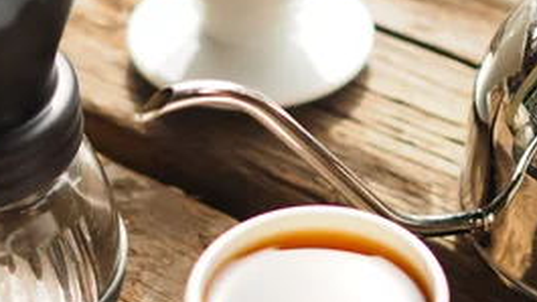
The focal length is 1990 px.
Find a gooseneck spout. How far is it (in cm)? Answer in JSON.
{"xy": [329, 161], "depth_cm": 68.9}
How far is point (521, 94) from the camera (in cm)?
66.7
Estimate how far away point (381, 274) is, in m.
0.598
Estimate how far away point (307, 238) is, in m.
0.614
